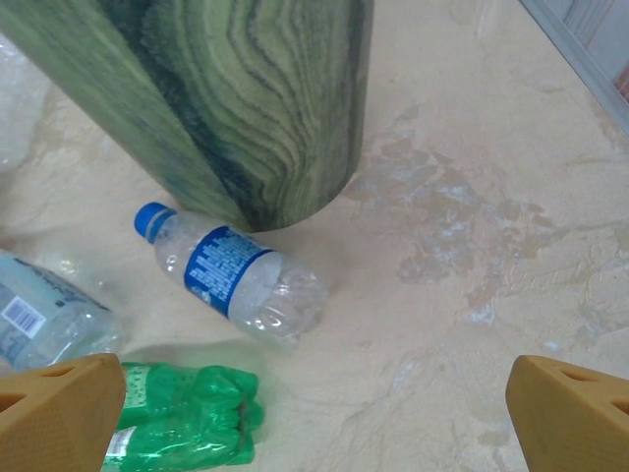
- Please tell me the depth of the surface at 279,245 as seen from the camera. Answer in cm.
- About 31.6 centimeters.
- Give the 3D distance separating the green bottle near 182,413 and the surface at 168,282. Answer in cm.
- About 11.2 centimeters.
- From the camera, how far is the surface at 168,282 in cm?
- About 31.4 centimeters.
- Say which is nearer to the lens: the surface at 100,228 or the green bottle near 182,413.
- The green bottle near 182,413.
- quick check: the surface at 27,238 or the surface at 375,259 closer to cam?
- The surface at 375,259.
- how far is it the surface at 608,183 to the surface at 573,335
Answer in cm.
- About 13.2 centimeters.
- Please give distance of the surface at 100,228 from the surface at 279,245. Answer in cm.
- About 16.6 centimeters.
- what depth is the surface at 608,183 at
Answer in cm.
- About 30.6 centimeters.
